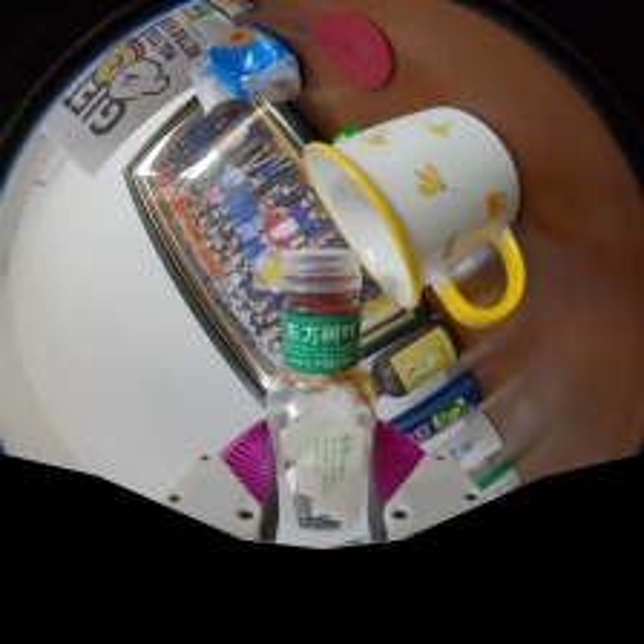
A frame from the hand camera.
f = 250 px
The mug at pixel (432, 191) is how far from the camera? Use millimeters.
around 78 millimeters
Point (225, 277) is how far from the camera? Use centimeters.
around 40.1 centimeters
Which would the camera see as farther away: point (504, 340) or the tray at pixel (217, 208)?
the tray at pixel (217, 208)
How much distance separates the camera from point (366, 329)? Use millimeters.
around 393 millimeters
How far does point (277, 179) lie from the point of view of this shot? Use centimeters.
around 33.6 centimeters
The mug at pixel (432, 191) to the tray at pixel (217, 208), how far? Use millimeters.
around 383 millimeters
